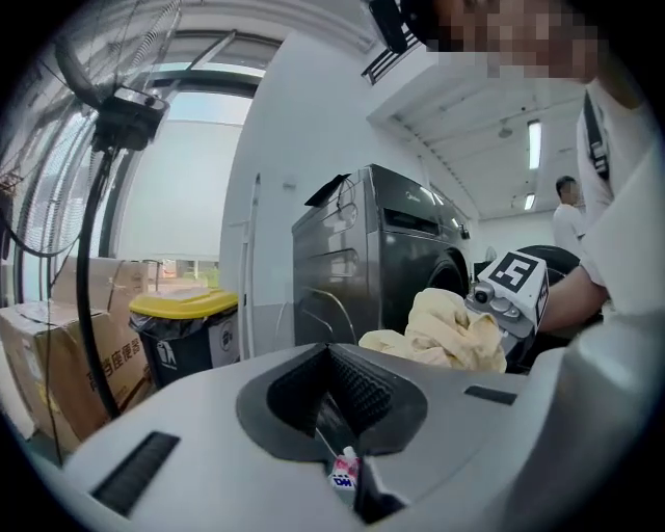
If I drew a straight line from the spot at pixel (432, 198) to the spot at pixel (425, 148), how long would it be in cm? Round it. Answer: about 259 cm
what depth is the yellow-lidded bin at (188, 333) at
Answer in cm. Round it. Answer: about 33 cm
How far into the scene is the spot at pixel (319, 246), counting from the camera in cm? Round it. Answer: about 43 cm
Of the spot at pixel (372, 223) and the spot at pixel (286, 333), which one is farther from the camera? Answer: the spot at pixel (286, 333)
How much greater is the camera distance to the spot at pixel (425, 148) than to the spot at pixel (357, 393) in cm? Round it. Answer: about 179 cm
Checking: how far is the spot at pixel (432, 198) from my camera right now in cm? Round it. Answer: about 33 cm
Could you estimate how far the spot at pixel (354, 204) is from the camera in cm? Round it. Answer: about 29 cm
